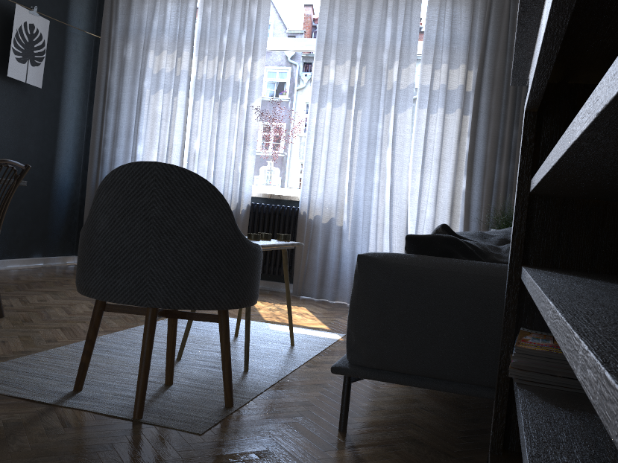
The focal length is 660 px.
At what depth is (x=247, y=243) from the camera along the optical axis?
7.30 ft

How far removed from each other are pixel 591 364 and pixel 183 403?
1.97 meters

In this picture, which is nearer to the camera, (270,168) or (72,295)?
(72,295)

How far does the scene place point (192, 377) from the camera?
2.64 metres

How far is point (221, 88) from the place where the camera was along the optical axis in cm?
567

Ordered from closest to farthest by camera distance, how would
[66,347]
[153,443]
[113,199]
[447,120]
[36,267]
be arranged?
[153,443], [113,199], [66,347], [447,120], [36,267]

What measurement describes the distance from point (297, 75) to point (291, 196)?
1.14m

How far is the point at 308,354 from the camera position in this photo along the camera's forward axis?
3270 millimetres

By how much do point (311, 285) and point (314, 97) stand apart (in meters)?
1.56

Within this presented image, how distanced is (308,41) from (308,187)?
1.39 metres

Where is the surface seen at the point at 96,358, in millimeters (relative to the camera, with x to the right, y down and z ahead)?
(-893, 534, 2792)

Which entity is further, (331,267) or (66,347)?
(331,267)

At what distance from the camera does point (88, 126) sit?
6276mm

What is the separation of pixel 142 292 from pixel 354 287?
671 millimetres

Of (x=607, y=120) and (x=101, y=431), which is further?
(x=101, y=431)

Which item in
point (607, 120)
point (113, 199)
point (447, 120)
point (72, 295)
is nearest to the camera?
point (607, 120)

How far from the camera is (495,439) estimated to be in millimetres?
1823

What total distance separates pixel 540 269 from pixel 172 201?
1090 millimetres

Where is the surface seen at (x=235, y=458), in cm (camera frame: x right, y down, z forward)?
(-20, 63, 184)

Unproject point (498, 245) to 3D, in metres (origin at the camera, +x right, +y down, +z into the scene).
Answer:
(0.70, 0.05, 2.45)

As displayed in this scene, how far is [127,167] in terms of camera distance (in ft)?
6.66

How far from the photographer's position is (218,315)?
2.29m

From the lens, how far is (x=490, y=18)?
5.07 meters
